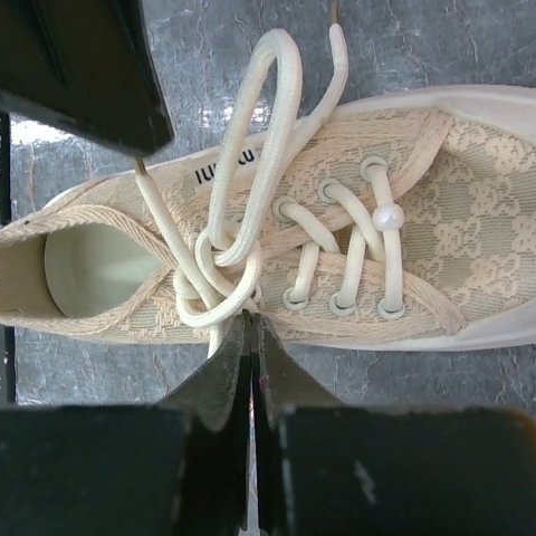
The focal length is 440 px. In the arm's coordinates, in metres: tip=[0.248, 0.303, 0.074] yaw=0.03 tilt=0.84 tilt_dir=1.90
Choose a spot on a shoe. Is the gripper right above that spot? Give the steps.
Shoe: at (437, 218)
Spot straight below the gripper: (295, 303)
Gap right in the image ~ 0.060 m
Gap up in the image ~ 0.037 m
Image right, in the arm's axes = (cos(yaw), sin(yaw)) = (cos(0.03), sin(0.03)) = (1.000, 0.030)
Image up, in the arm's axes = (-sin(yaw), cos(yaw)) = (-0.030, 1.000)
Move = gap right * image right + gap up * image up = 0.060 * (1.000, 0.030) + 0.037 * (-0.030, 1.000) = (0.059, 0.039) m
Goal = tip + move = (0.248, 0.303) + (0.059, 0.039) = (0.307, 0.342) m
Length of the move = sqrt(0.059**2 + 0.039**2) = 0.071 m
Lined up (within 0.02 m)? 0.071 >= 0.02, so no
